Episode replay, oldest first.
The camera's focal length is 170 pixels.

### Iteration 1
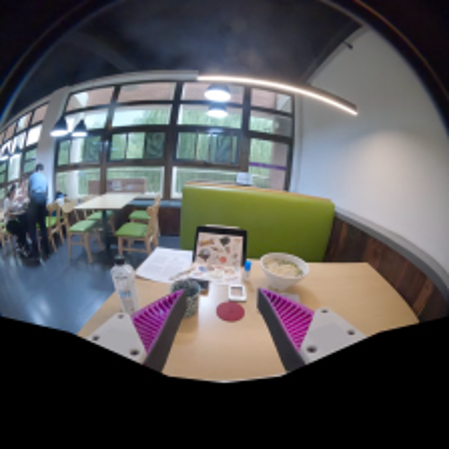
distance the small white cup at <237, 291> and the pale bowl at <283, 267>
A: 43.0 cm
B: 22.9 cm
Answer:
B
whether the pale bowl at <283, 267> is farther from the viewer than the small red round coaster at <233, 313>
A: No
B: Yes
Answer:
B
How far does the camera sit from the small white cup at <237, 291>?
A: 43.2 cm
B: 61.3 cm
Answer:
B
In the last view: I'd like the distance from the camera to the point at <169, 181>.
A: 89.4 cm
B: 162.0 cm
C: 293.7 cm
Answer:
C

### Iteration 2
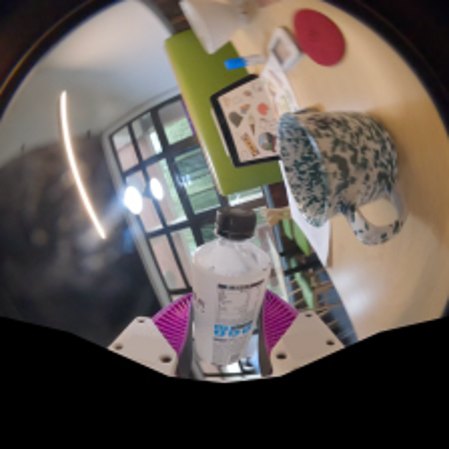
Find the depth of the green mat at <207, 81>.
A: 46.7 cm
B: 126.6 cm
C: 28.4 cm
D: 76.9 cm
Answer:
D
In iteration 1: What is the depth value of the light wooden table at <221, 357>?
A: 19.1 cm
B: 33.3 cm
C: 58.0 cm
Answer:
B

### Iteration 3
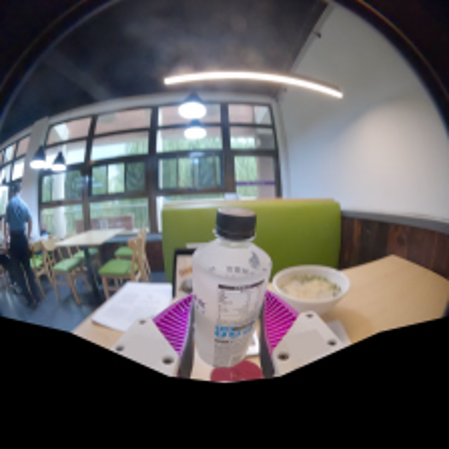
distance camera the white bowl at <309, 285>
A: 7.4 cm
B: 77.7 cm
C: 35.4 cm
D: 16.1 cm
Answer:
C
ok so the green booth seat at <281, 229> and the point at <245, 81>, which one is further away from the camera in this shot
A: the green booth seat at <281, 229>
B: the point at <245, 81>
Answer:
B
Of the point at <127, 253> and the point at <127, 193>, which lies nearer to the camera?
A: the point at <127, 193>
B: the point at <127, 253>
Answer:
B
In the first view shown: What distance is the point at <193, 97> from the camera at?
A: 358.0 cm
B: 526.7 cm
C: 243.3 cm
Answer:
C
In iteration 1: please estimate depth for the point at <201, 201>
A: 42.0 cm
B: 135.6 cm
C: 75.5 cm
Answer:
B
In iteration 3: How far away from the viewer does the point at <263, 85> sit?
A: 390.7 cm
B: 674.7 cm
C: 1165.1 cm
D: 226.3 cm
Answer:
D
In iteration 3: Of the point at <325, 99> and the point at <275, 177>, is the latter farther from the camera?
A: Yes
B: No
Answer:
A
